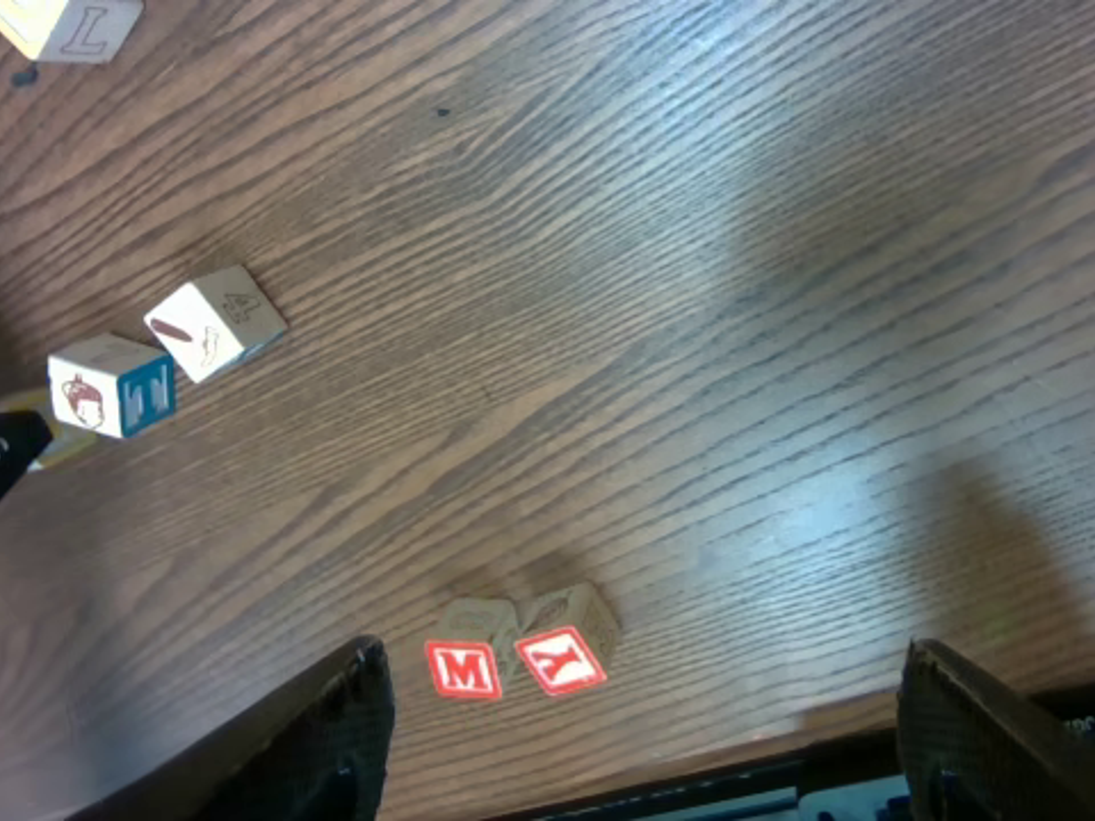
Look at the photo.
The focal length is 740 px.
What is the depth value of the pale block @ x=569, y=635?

The z-distance from the camera to the pale block @ x=569, y=635 is 299 millimetres.

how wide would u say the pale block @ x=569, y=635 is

The physical width of the pale block @ x=569, y=635 comes out to 43 millimetres.

